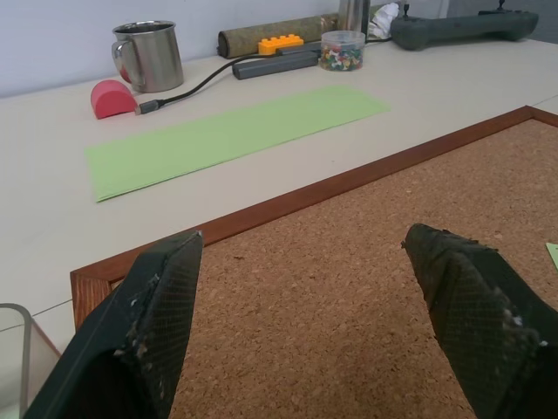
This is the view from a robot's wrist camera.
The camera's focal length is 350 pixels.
**Question:** How far does the surface at x=125, y=141 lie from the point of view of this shot? A rough figure will do.
**Answer:** roughly 0.33m

**Question:** How much distance separates the camera from the surface at x=241, y=150? A rough figure will do.
**Answer:** roughly 0.31m

**Question:** What depth would a depth sensor at the camera report for the surface at x=227, y=343? A rough figure will do.
**Answer:** roughly 0.15m

**Question:** The surface at x=261, y=334 — depth? A rough figure will do.
**Answer:** roughly 0.15m

